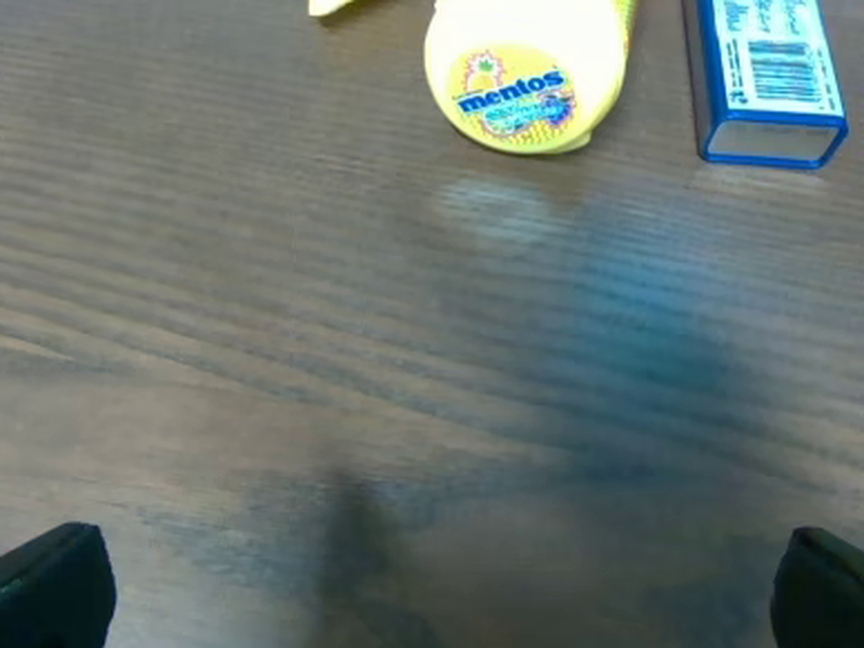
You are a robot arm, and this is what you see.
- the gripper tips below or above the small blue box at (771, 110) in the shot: below
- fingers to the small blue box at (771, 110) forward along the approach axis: 14.4 cm
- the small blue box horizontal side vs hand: right
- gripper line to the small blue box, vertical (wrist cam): 3.2 cm up
